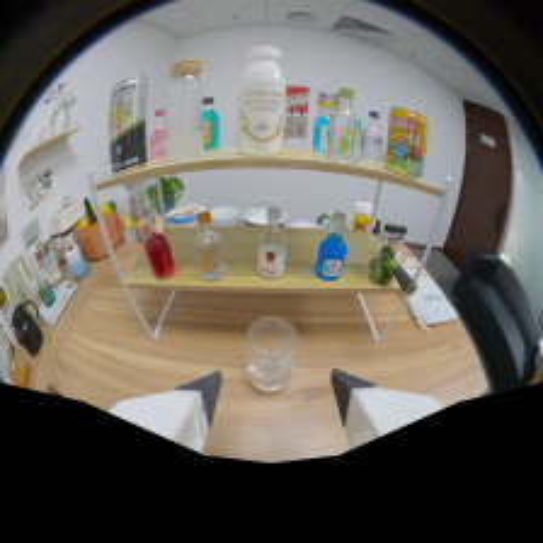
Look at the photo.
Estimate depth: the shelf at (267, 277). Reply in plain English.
From the viewpoint of this photo, the shelf at (267, 277) is 0.30 meters away.
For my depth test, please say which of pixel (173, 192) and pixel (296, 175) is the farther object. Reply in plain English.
Given pixel (173, 192) and pixel (296, 175), the farther one from the lens is pixel (296, 175).
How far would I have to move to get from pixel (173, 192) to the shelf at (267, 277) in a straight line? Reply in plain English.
The straight-line distance between pixel (173, 192) and the shelf at (267, 277) is 1.34 meters.
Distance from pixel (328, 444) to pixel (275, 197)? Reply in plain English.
Taking depth into account, pixel (275, 197) and pixel (328, 444) are 2.05 meters apart.
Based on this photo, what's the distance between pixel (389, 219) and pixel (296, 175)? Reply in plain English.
The distance of pixel (389, 219) from pixel (296, 175) is about 1.19 meters.
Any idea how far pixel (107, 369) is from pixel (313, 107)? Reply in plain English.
From pixel (107, 369) to pixel (313, 107) it is 2.19 meters.
